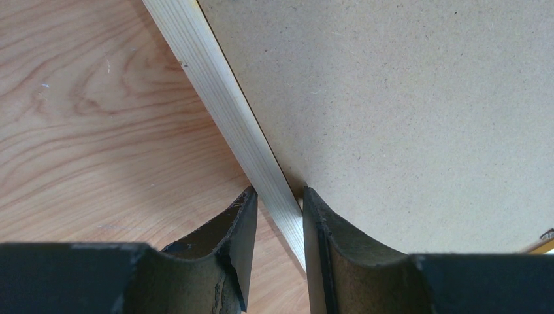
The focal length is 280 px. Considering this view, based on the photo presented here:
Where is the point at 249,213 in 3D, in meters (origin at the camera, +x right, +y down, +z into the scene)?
(-0.012, 0.020, 0.103)

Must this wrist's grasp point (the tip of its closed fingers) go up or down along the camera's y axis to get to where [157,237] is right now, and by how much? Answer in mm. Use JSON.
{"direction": "down", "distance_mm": 25}

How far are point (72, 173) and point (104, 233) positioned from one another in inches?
1.47

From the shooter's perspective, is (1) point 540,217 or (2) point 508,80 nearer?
(2) point 508,80

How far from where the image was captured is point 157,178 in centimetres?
13.5

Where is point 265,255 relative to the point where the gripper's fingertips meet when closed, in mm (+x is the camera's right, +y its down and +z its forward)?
(-10, 45, 35)

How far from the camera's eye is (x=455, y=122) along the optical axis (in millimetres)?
157

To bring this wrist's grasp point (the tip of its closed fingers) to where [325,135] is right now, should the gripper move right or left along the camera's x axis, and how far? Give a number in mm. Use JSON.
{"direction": "right", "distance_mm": 23}

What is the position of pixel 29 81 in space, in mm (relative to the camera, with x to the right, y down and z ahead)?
(-92, -28, 101)

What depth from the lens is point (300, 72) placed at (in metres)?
0.120

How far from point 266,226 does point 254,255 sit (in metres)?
0.025

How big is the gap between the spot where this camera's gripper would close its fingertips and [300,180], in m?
0.013

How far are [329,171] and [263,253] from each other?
0.240 feet

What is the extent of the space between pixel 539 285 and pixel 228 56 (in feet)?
0.358

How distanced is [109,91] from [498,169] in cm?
23.4

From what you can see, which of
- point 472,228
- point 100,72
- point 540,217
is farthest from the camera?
point 540,217

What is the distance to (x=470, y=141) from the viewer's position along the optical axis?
16.9 cm

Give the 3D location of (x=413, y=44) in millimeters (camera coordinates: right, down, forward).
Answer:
(59, -51, 125)

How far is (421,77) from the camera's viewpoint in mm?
135

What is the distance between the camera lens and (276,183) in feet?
0.471

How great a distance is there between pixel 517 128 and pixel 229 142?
180 mm

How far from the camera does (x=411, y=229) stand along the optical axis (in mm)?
199

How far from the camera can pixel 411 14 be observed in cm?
11.8

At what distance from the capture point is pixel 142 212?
0.466ft

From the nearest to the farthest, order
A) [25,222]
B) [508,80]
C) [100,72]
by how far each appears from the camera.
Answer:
[100,72] → [25,222] → [508,80]

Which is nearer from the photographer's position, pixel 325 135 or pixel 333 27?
pixel 333 27

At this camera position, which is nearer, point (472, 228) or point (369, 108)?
point (369, 108)
